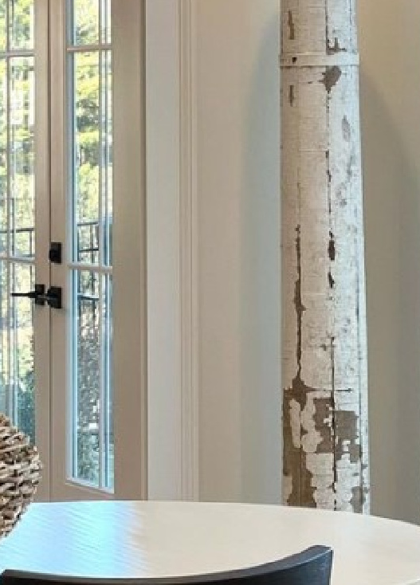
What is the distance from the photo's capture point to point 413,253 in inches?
151

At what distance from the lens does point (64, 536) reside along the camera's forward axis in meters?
2.26

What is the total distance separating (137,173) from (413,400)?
2.82 ft

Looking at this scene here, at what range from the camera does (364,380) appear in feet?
11.1

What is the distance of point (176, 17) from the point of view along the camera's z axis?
3510 millimetres

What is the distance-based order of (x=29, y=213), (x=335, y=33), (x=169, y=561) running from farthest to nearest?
(x=29, y=213) → (x=335, y=33) → (x=169, y=561)

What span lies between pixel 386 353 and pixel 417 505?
36 centimetres

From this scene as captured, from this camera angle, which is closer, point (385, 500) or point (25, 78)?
point (385, 500)

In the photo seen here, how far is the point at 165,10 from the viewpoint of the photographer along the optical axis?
138 inches

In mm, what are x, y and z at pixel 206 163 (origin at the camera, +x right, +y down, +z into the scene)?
(-8, -269, 3561)

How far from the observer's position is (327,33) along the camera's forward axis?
3314 millimetres

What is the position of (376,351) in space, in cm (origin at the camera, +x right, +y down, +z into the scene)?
(38, 13, 382)

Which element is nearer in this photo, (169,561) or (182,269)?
(169,561)

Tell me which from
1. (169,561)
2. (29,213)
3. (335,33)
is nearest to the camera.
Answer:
(169,561)

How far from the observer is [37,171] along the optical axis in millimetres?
5145

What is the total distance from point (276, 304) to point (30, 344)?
1.70m

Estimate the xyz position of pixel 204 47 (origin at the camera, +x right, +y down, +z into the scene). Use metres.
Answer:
(-0.01, -0.51, 3.54)

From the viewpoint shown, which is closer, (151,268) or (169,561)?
(169,561)

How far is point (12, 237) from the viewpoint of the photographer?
17.3 feet

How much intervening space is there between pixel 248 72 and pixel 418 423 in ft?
2.97

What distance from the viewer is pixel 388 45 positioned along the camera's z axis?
377cm

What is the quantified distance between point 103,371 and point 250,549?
274cm

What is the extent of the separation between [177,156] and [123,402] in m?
0.53
